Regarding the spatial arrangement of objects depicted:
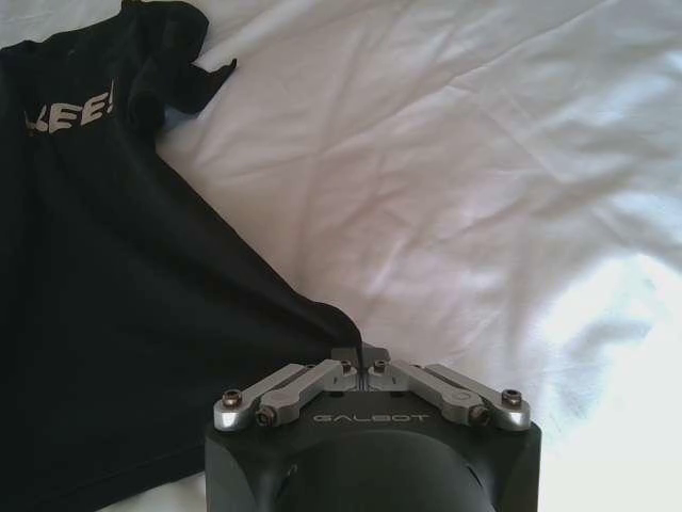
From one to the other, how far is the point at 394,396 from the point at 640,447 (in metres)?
0.16

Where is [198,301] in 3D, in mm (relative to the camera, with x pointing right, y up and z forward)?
(-92, -29, 281)

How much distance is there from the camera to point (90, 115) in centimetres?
47.5

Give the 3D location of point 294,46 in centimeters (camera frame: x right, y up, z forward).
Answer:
(-4.5, 23.6, 46.0)

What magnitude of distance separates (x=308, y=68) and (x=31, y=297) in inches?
12.96

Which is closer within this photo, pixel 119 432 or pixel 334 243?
pixel 119 432

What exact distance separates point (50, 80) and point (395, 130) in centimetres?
50.2

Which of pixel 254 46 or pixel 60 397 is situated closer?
pixel 60 397

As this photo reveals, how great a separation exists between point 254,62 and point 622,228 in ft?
1.30

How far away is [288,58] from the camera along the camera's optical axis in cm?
44.8

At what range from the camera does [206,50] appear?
0.52m

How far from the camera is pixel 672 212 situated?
24.5cm

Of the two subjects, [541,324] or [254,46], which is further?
[254,46]

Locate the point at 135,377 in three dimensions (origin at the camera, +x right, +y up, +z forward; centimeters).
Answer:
(-13.2, -7.8, 27.4)

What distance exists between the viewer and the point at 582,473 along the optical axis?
21.2 centimetres

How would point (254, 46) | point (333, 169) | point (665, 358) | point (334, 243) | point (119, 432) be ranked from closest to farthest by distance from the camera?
1. point (665, 358)
2. point (119, 432)
3. point (334, 243)
4. point (333, 169)
5. point (254, 46)

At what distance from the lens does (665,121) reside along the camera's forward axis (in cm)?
27.5

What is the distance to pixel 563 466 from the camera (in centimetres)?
21.4

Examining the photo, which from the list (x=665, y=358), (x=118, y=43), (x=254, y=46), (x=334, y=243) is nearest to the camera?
(x=665, y=358)

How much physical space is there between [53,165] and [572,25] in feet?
1.67

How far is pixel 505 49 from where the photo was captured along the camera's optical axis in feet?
1.17

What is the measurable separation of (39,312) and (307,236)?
0.22 metres

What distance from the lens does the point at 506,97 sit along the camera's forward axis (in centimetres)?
33.3
